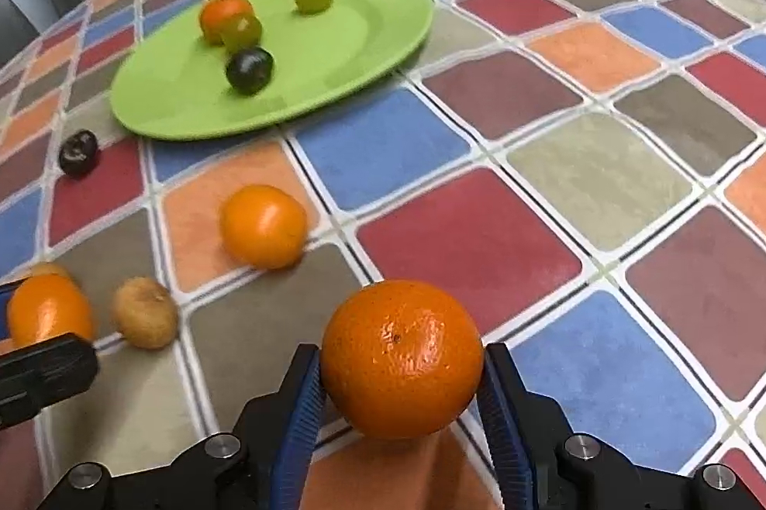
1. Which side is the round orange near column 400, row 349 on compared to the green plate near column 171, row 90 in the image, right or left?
right
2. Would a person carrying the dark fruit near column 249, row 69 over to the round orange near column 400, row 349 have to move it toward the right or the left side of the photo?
right
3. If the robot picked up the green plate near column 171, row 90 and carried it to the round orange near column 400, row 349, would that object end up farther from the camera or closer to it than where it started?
closer
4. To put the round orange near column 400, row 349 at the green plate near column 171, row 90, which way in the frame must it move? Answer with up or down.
up
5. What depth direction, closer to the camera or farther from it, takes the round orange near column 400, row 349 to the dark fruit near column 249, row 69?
farther
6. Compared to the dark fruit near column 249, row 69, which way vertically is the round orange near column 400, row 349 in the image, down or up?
down
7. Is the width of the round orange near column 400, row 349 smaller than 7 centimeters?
yep
